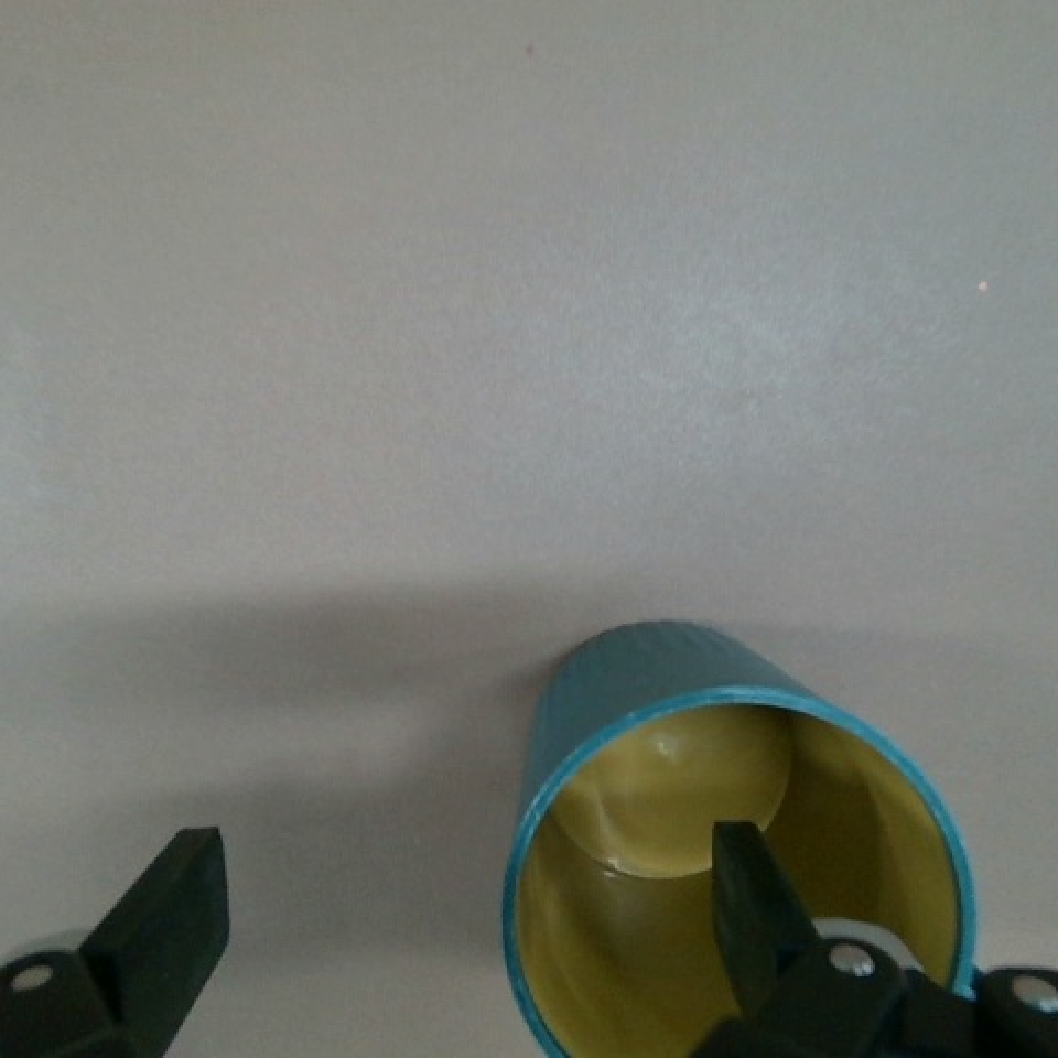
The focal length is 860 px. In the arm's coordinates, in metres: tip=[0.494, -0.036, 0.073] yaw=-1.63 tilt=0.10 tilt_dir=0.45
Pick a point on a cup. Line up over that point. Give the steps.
Cup: pixel (664, 794)
Going straight down, the gripper lands at: (497, 740)
Error right in the image: about 0.046 m
Error up in the image: about -0.014 m
Image right, in the arm's axes = (cos(yaw), sin(yaw)) = (cos(-1.63), sin(-1.63)) = (-0.059, -0.998)
Image up, in the arm's axes = (-sin(yaw), cos(yaw)) = (0.998, -0.059)
Move = error right * image right + error up * image up = 0.046 * (-0.059, -0.998) + (-0.014) * (0.998, -0.059) = (-0.017, -0.045) m
New position = tip + move = (0.494, -0.036) + (-0.017, -0.045) = (0.477, -0.081) m
Distance to move = sqrt((-0.017)^2 + (-0.045)^2) = 0.048 m
Lined up to begin with (within 0.02 m)? 0.048 >= 0.02, so no
